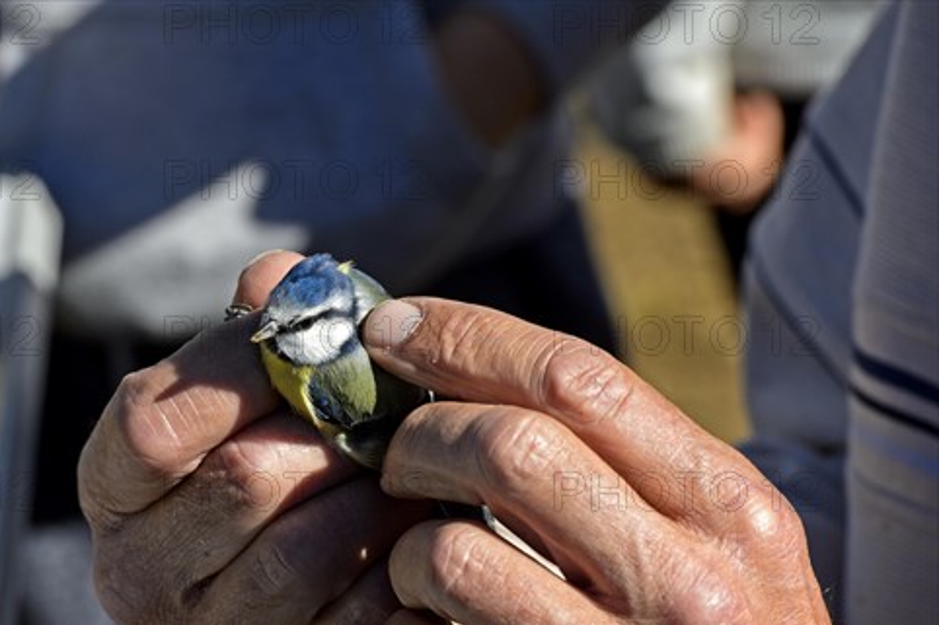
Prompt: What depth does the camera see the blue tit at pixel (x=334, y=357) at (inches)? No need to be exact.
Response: 18 inches

